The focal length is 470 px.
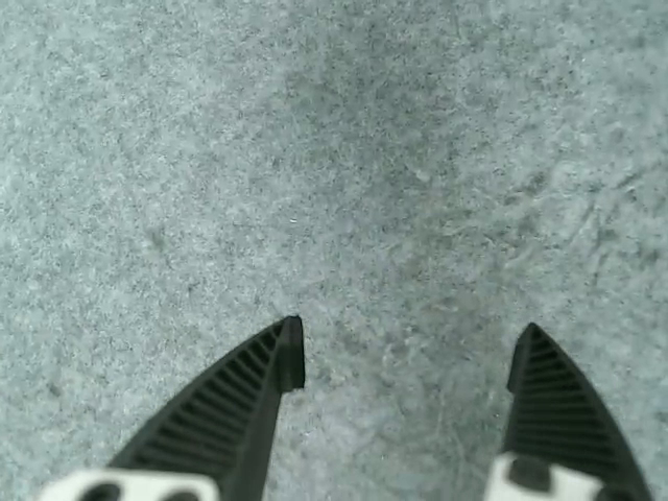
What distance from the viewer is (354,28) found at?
0.766 ft

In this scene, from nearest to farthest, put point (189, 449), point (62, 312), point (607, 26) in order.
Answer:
point (189, 449), point (607, 26), point (62, 312)

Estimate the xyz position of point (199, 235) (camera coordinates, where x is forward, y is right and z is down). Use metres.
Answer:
(0.247, -0.069, -0.009)

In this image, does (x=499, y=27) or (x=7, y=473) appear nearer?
(x=499, y=27)

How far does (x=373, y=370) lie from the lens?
9.53 inches

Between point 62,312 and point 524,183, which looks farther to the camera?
point 62,312

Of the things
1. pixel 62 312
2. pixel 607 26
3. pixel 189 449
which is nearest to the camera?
pixel 189 449

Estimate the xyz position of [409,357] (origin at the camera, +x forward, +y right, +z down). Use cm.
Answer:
(24.0, 3.9, 5.4)

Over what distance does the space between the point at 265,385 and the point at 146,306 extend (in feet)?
0.56

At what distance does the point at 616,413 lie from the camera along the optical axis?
23.2cm

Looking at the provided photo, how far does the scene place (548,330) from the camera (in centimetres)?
23.2

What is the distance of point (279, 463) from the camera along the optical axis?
9.84 inches

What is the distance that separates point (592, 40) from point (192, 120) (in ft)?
0.65

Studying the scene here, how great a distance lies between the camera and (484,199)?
0.23m

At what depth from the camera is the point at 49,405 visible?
0.855 ft

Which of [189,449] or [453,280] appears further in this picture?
[453,280]

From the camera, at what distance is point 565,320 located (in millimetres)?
231

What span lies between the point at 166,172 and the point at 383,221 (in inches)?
4.57

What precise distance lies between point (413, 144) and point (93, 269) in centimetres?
18.1

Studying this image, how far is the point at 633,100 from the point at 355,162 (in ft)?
0.44

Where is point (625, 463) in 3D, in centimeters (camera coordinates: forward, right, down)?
(7.8, 4.9, 3.5)

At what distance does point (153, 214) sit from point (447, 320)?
16.2cm

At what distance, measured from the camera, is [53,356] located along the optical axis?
0.26 metres
